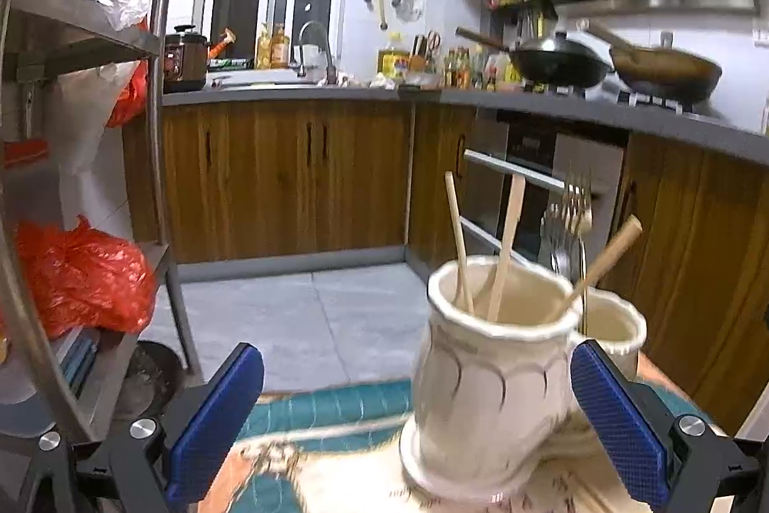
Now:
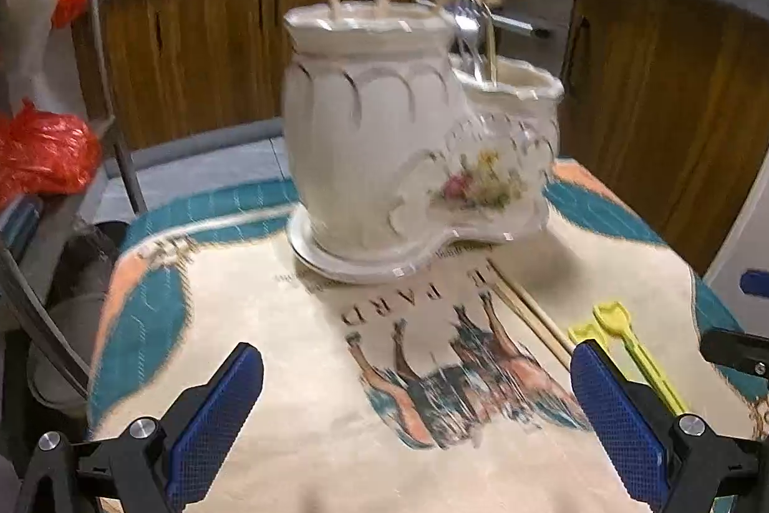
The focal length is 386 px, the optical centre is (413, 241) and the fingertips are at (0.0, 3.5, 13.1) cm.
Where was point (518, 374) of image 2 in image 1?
out of view
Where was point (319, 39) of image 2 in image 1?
[476, 338]
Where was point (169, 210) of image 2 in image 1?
[269, 410]
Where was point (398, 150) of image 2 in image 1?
[530, 421]
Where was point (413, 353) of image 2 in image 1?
out of view
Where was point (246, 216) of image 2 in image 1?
[350, 428]
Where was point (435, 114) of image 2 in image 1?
[559, 387]
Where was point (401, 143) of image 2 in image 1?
[533, 416]
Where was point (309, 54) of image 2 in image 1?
[461, 345]
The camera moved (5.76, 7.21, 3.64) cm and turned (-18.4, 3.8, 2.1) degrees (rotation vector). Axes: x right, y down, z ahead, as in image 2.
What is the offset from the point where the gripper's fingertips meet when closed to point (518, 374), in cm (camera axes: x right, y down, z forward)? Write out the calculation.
Same point in image 1: out of view, so can't triangulate
Depth ≈ 19.0 cm
Right of the camera ≈ 5.6 cm
Down from the camera ≈ 7.1 cm
Offset = (right, down, depth) - fingertips = (5.6, 7.1, 19.0) - (0.0, 3.5, 13.1) = (5.6, 3.6, 5.9) cm
If I closed now, would that point be between the fingertips? no
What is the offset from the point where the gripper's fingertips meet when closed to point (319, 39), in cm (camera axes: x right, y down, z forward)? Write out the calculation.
Same point in image 1: (476, 338)
Lens distortion: too large to triangulate
Depth ≈ 14.3 cm
Right of the camera ≈ -3.9 cm
Down from the camera ≈ -8.5 cm
Offset = (right, down, depth) - fingertips = (-3.9, -8.5, 14.3) - (0.0, 3.5, 13.1) = (-3.9, -12.0, 1.2) cm
If I closed now, would that point be between the fingertips? no
